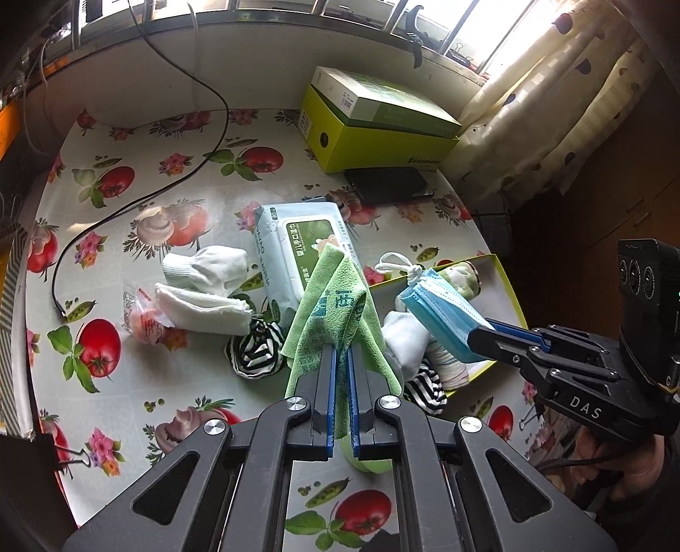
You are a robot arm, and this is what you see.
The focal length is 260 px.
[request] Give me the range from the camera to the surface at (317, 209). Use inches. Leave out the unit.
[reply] 11.1
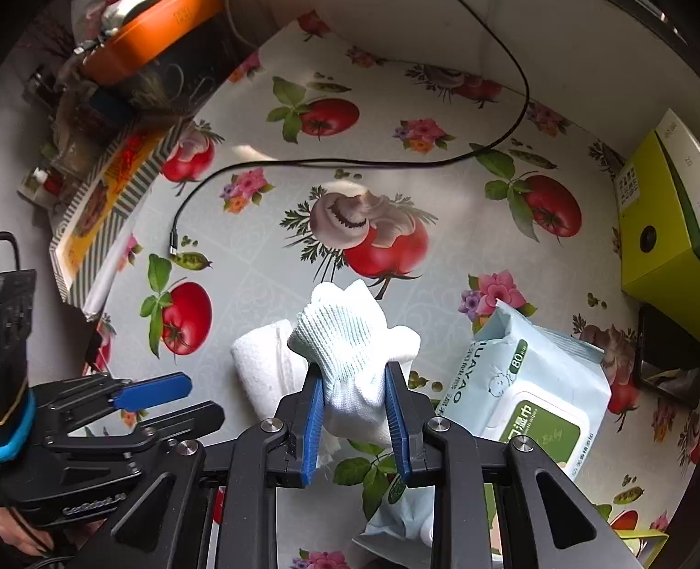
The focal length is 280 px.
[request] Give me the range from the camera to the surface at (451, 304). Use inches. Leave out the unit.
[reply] 7.5
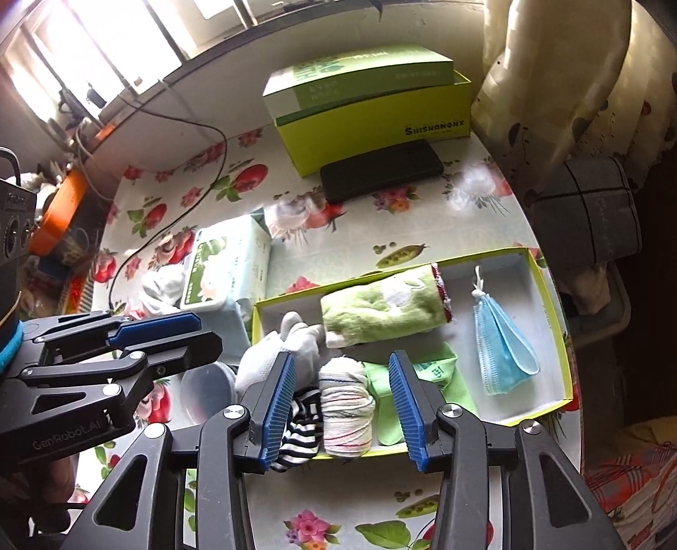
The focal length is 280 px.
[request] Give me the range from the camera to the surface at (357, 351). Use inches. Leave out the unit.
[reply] 9.9
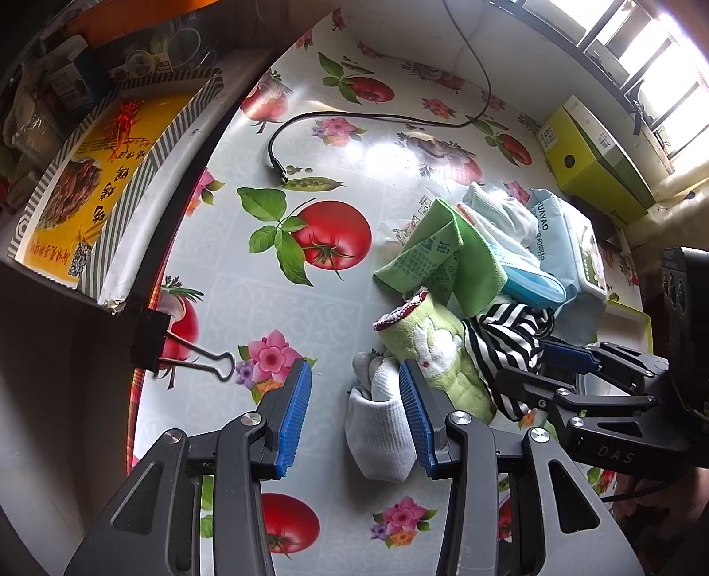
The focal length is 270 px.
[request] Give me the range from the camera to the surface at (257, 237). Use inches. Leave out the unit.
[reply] 8.5
